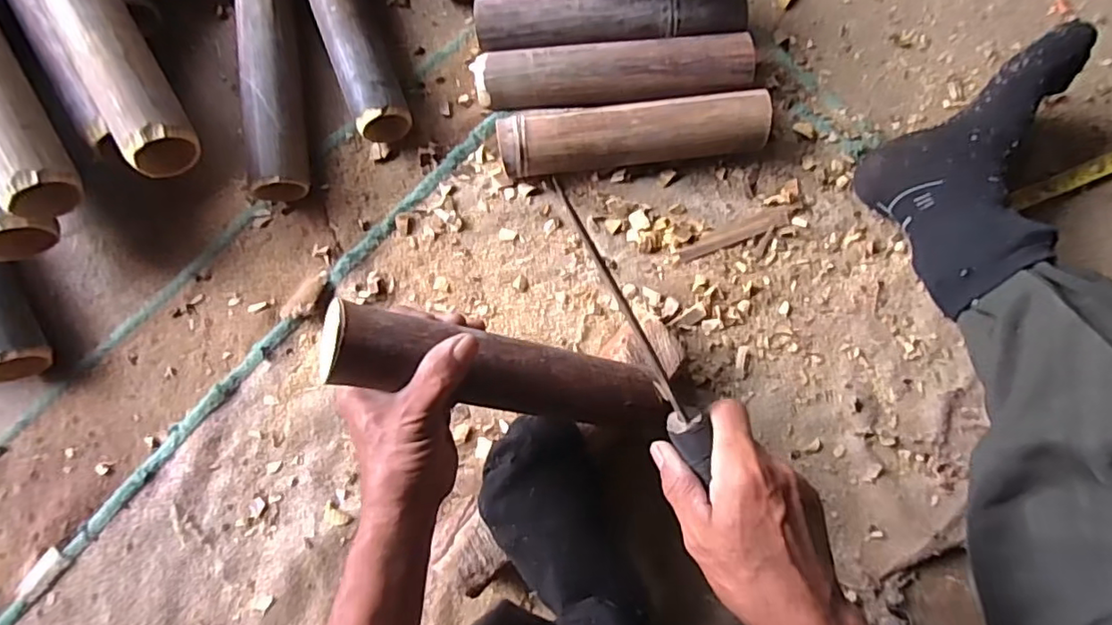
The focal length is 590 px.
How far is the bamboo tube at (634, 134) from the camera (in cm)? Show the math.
Edges: (499, 148), (772, 116)
Physical size ≈ 27.7 cm
Size in the image = √((772 − 499)² + (148 − 116)²) = 275 px
Depth = focal length × physical size / size in the image = 590 × 27.7 / 275 = 59.4 cm
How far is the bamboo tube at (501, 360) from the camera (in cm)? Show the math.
Edges: (320, 339), (657, 391)
Physical size ≈ 25.7 cm
Size in the image = √((657 − 320)² + (391 − 339)²) = 341 px
Depth = focal length × physical size / size in the image = 590 × 25.7 / 341 = 44.5 cm
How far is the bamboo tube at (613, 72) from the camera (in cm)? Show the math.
Edges: (475, 83), (755, 61)
Physical size ≈ 29.1 cm
Size in the image = √((755 − 475)² + (83 − 61)²) = 281 px
Depth = focal length × physical size / size in the image = 590 × 29.1 / 281 = 61.1 cm
